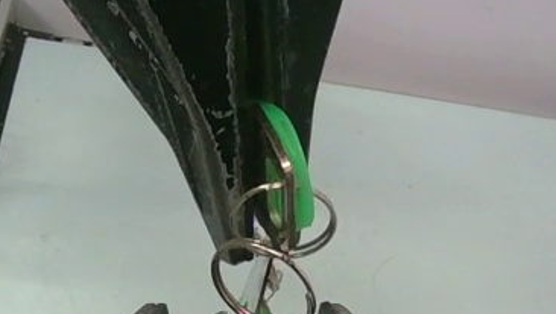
What depth would a depth sensor at the camera report for point (360, 282)? The camera is 0.516 m from point (360, 282).
Tell me the distance from the camera to point (46, 193). That's 0.500 m.
Need the farther of the green tag at (281, 131) and point (351, 32) from the camera. Point (351, 32) is the more distant one.
does point (178, 241) exceed 1 m in distance from the camera No
In this picture, how far from the camera is point (84, 284)? Maybe 0.448 m.
Along the viewing direction, how far away is point (37, 254)? Roughly 0.456 m from the viewpoint.
